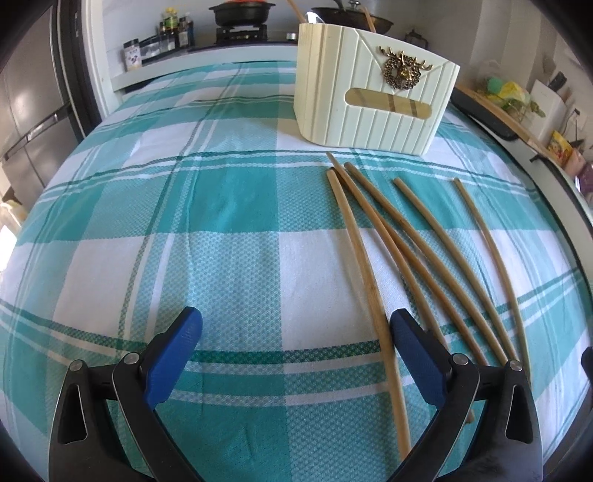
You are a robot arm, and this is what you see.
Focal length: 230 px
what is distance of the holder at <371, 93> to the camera 16.6 centimeters
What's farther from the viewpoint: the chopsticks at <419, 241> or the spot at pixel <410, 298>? The chopsticks at <419, 241>
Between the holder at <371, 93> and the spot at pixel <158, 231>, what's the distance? 21.1 centimeters
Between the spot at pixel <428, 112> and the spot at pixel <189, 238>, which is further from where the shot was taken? The spot at pixel <428, 112>
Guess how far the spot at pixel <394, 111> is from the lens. 18.1 centimeters
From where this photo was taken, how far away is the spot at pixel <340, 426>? 8.2 centimeters
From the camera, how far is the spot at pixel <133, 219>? 14.7 centimeters
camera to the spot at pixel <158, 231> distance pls 14.1 centimeters
